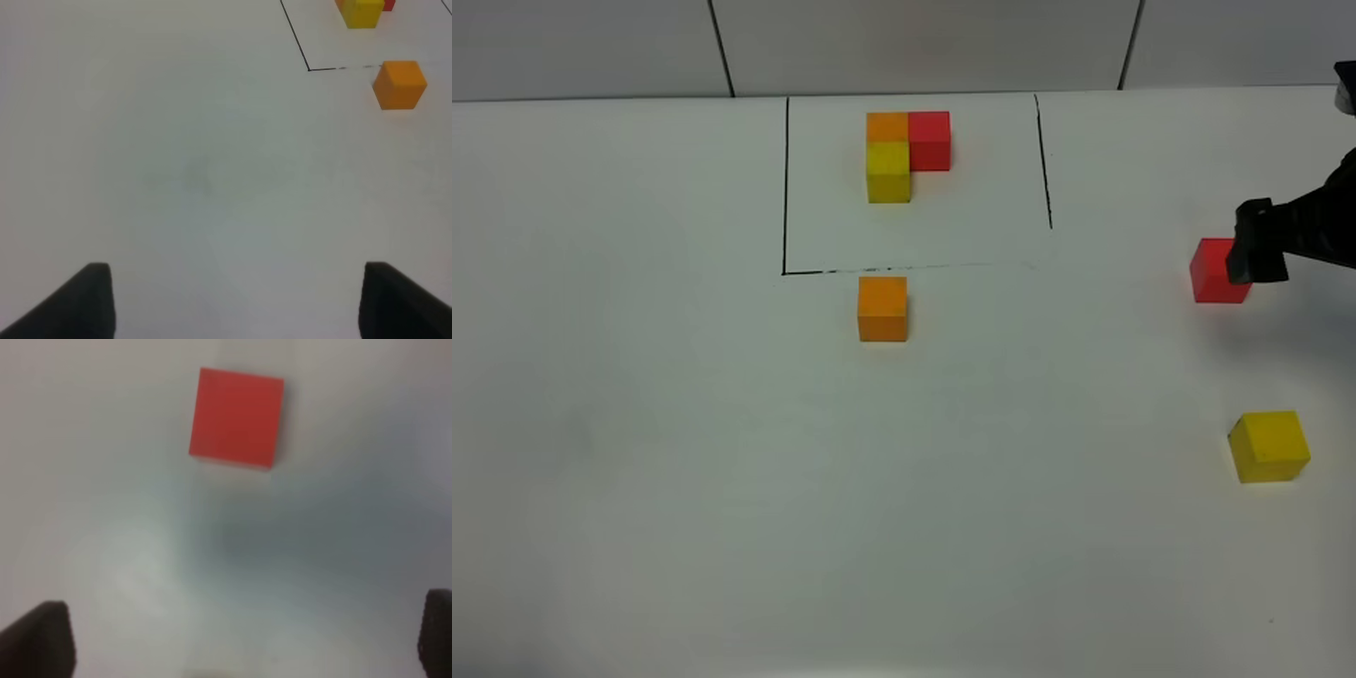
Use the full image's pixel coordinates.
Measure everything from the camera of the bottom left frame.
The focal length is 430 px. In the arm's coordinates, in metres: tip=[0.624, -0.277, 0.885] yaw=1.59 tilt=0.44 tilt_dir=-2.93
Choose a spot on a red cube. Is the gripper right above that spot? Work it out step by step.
Red cube: pixel (236, 417)
Spot straight below the gripper: (243, 571)
Gap right in the picture ≈ -0.002 m
Gap up in the picture ≈ 0.074 m
Picture right, in the arm's axes = (cos(yaw), sin(yaw)) = (cos(1.59), sin(1.59)) = (-0.019, 1.000)
Picture up, in the arm's axes = (-sin(yaw), cos(yaw)) = (-1.000, -0.019)
Move = gap right × picture right + gap up × picture up = -0.002 × (-0.019, 1.000) + 0.074 × (-1.000, -0.019) = (-0.074, -0.003) m
Target = tip + move = (0.624, -0.277) + (-0.074, -0.003) = (0.550, -0.280) m
Length of the move = √((-0.074)² + (-0.003)²) = 0.074 m
Lined up (within 0.02 m)? 0.074 ≥ 0.02, so no
